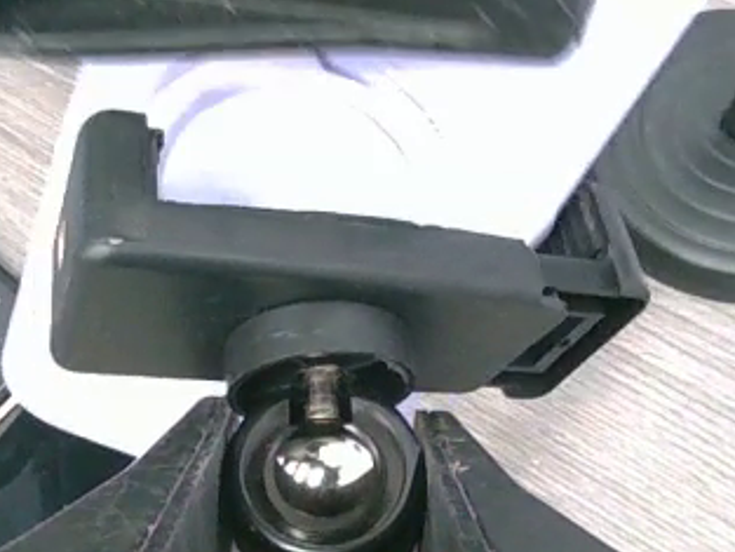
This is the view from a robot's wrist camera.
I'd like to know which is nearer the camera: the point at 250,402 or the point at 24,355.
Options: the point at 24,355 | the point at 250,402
the point at 250,402
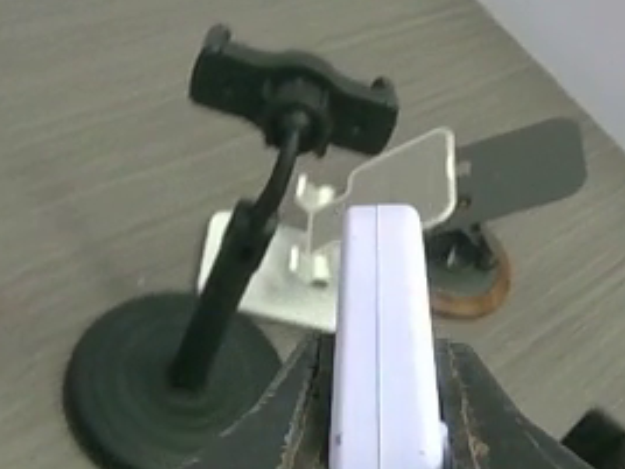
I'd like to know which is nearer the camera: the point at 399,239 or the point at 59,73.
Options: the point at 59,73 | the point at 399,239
the point at 399,239
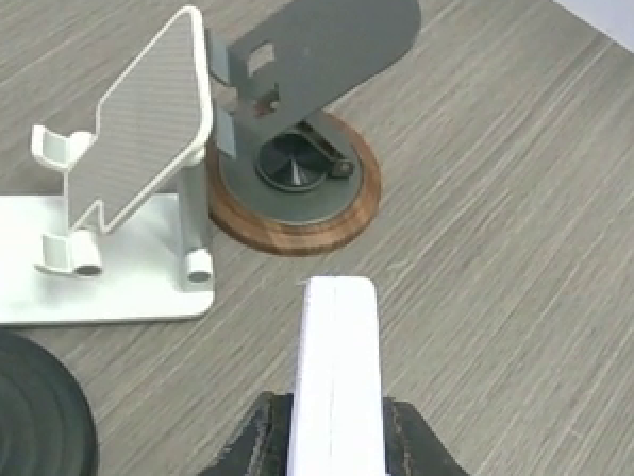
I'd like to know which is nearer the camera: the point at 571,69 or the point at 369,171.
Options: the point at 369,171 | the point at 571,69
the point at 369,171
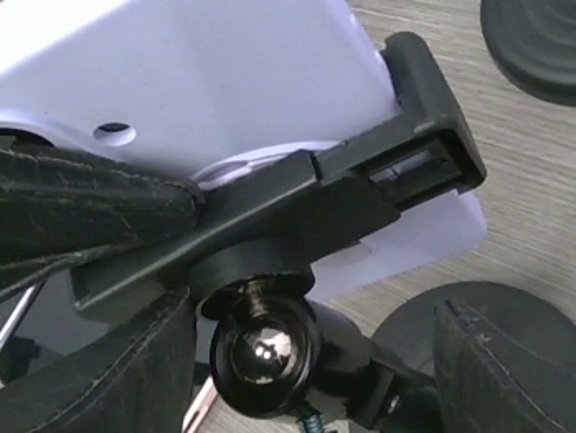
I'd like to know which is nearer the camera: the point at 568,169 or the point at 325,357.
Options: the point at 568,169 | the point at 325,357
the point at 325,357
